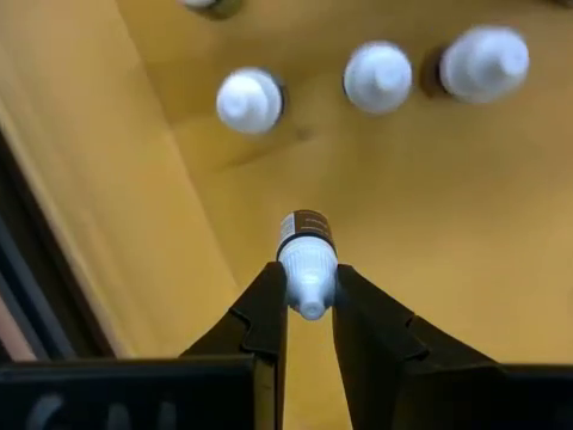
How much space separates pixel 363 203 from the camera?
0.493ft

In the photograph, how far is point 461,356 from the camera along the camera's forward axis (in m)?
0.061

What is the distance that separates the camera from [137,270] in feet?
0.554

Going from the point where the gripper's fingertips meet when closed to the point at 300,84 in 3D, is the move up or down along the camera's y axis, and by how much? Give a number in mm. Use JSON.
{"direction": "up", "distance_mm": 67}

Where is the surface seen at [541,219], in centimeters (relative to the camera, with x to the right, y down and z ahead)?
(9.6, 0.2, 14.5)

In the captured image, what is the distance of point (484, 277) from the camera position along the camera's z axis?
0.154 m

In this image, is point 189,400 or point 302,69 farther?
point 302,69

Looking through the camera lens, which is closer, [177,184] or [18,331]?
[177,184]

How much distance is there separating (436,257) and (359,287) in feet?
0.249

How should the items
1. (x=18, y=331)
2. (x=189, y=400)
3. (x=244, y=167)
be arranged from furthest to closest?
(x=18, y=331)
(x=244, y=167)
(x=189, y=400)

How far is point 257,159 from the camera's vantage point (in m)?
0.149

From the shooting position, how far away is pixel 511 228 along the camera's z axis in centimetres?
14.7

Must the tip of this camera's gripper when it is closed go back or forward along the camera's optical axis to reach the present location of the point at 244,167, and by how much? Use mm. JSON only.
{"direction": "forward", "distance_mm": 41}

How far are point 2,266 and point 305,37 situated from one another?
144 millimetres

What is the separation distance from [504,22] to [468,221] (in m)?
0.069

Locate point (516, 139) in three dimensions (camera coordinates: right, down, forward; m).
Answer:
(0.082, -0.027, 0.138)

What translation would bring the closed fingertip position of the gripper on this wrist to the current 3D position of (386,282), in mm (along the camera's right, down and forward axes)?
(32, 8, 50)

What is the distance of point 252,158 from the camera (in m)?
0.149

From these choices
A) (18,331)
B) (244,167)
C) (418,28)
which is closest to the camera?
(418,28)

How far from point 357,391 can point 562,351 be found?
5.08 inches

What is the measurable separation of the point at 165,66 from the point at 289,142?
0.054 m

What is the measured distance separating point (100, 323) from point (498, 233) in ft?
0.568

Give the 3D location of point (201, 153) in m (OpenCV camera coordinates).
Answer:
(-0.033, -0.024, 0.151)

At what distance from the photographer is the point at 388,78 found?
0.095 m

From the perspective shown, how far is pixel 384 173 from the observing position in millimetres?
146

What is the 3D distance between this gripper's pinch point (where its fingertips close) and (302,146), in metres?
0.059
